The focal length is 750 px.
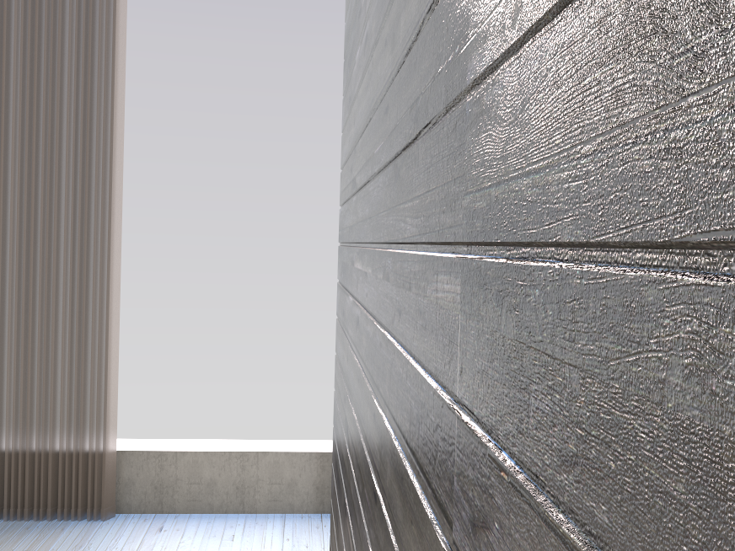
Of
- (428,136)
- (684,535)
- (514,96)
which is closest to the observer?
(684,535)

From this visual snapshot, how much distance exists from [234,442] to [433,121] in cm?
271

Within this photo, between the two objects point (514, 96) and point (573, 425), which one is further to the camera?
point (514, 96)

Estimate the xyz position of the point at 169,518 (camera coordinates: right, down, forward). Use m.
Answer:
(-0.80, 0.99, 3.06)

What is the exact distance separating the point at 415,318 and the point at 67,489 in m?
2.61

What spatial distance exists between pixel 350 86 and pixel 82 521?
2.05 meters

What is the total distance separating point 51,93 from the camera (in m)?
2.92

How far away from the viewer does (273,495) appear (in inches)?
124

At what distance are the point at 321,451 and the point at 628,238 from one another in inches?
117

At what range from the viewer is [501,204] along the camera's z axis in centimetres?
49

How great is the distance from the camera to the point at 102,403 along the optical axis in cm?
300

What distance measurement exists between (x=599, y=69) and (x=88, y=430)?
3.03m

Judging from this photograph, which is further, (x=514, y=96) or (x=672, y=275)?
(x=514, y=96)

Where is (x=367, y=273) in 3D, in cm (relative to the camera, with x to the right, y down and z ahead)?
(0, 0, 145)

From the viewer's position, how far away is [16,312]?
294 cm

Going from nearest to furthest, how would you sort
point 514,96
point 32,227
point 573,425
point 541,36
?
1. point 573,425
2. point 541,36
3. point 514,96
4. point 32,227

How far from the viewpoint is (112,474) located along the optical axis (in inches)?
119

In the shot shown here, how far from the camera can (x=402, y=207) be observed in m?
0.97

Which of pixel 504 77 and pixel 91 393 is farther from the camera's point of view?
pixel 91 393

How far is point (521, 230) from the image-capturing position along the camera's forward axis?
445 millimetres

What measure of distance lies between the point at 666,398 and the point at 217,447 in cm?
307

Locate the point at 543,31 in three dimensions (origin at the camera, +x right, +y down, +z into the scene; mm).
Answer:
(101, -141, 428)

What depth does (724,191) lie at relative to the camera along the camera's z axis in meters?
0.23
